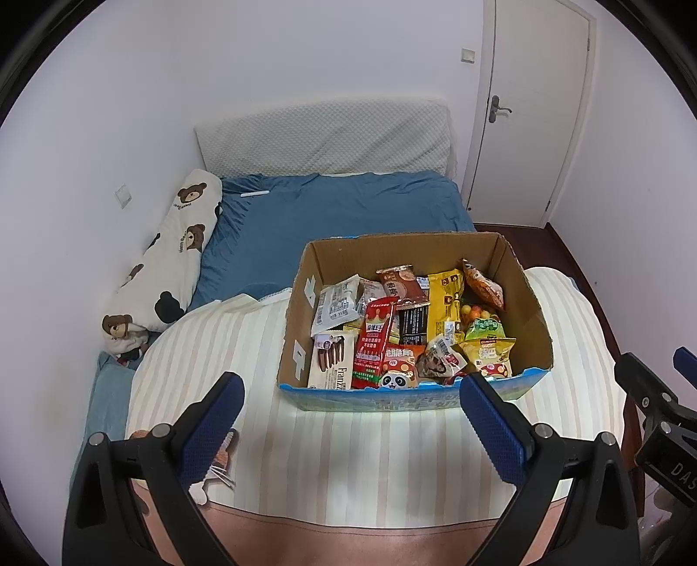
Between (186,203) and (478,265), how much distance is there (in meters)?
1.359

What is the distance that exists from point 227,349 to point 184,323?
14.6 centimetres

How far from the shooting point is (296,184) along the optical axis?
1.424 metres

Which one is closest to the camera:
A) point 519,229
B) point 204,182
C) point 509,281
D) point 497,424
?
point 497,424

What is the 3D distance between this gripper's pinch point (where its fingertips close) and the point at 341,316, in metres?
0.282

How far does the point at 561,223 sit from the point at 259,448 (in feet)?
8.241

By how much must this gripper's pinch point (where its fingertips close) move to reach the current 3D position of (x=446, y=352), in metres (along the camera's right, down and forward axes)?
(0.133, 0.044, 0.224)

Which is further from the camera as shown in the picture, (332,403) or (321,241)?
(321,241)

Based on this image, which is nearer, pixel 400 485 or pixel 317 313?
pixel 400 485

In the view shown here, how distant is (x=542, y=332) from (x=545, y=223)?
2.297 m

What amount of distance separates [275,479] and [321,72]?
170.1cm

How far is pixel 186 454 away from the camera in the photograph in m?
0.059

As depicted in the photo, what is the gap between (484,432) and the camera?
0.084 meters

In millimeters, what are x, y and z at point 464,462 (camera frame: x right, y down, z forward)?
(154, 228, 291)

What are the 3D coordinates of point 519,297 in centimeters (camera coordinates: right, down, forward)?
(25.7, 0.1, 35.2)

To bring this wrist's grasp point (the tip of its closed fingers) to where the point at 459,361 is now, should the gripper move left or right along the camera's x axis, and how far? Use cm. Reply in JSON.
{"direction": "right", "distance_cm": 15.0}

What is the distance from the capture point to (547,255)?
1.708 m

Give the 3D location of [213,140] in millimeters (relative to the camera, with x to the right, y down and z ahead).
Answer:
(-877, -985, 1300)

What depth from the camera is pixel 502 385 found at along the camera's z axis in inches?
10.56

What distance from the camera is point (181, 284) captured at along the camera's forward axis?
0.931m

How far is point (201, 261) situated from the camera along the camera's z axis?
107.5 cm

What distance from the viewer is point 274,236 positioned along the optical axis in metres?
1.169

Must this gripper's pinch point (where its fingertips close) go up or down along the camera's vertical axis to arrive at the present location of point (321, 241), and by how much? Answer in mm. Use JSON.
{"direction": "up", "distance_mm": 127}

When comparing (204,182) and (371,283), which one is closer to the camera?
(371,283)

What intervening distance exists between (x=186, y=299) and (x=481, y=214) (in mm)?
2060

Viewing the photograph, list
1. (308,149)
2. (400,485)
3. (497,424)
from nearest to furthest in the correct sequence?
(497,424), (400,485), (308,149)

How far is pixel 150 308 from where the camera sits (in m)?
0.777
